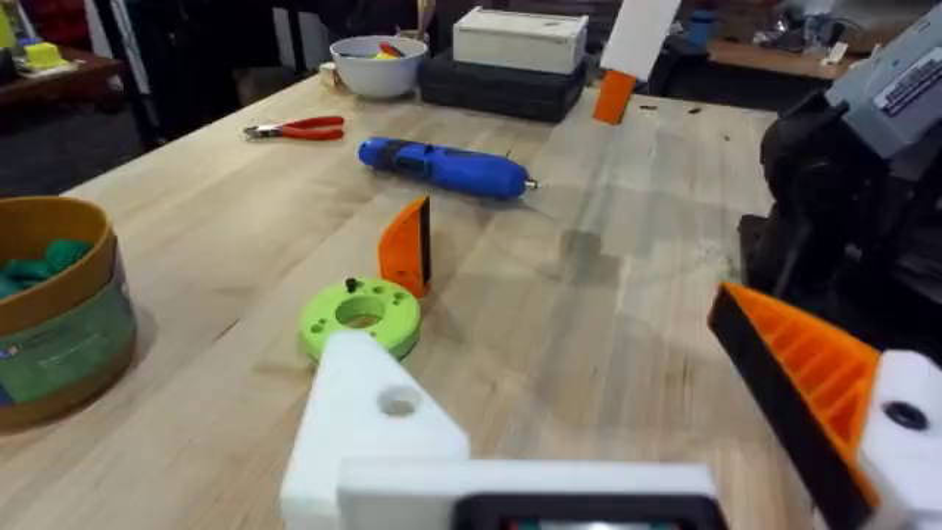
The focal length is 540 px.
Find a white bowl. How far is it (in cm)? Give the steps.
Position in the image: (380, 62)
Edge pixels: (336, 67), (418, 67)
Size in the image = 418 - 336 = 82 px
Physical size ≈ 12.4 cm
Depth = focal length * physical size / size in the image = 540 * 12.4 / 82 = 81.7 cm
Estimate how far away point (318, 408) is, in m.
0.127
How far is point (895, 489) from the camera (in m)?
0.126
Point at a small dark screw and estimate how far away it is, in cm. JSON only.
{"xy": [351, 284], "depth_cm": 42.0}
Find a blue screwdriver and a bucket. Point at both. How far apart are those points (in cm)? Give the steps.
Blue screwdriver: pixel (440, 167), depth ≈ 58.8 cm
Bucket: pixel (53, 318), depth ≈ 30.8 cm
Gap in the image plane ≈ 25.2 cm
Depth gap = 58.8 - 30.8 = 28.0 cm
Total distance = sqrt(gap in the image plane^2 + depth gap^2) = sqrt(25.2^2 + 28.0^2) = 37.7 cm
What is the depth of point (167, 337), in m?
0.406
